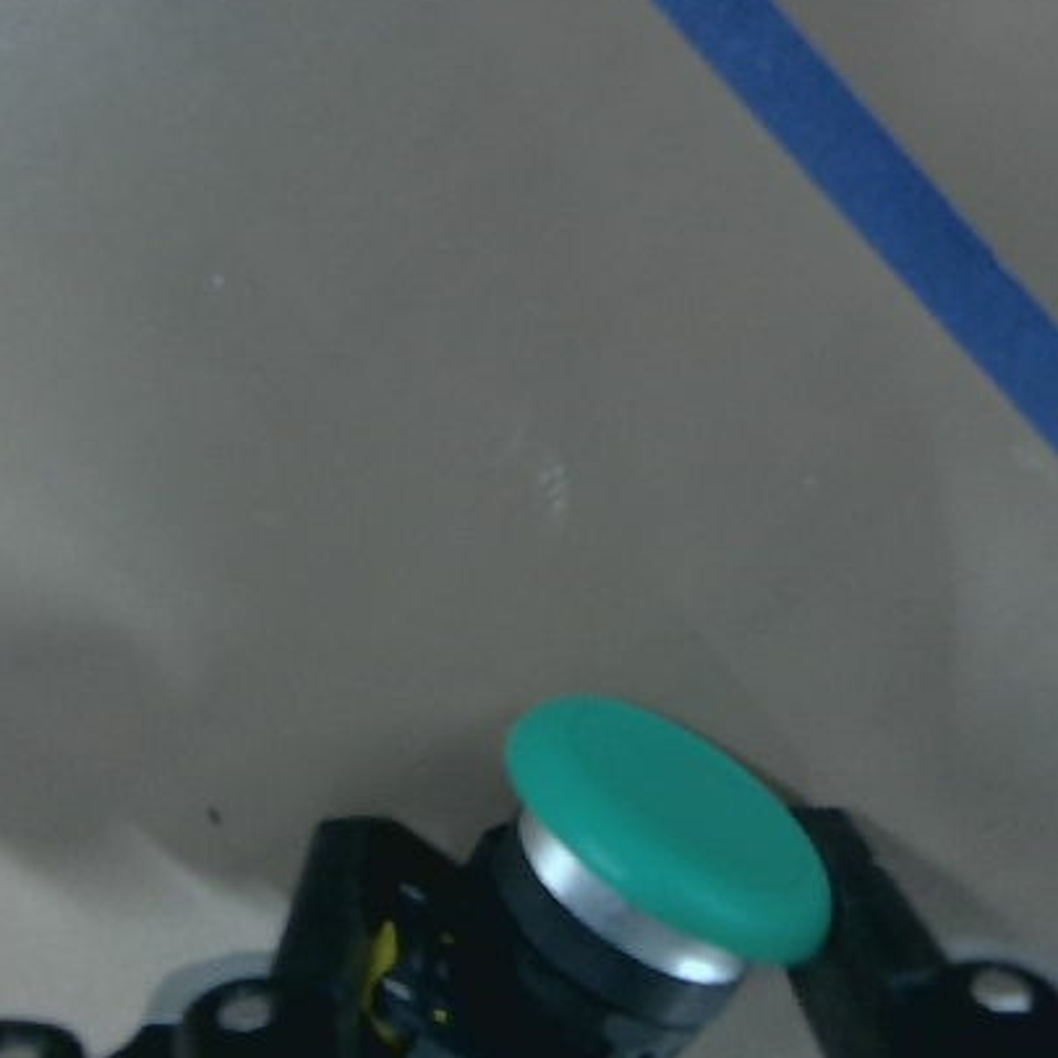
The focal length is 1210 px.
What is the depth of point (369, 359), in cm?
14.2
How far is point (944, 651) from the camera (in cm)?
14.9
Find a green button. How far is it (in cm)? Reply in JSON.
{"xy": [641, 795], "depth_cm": 13.2}
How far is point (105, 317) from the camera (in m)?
0.141
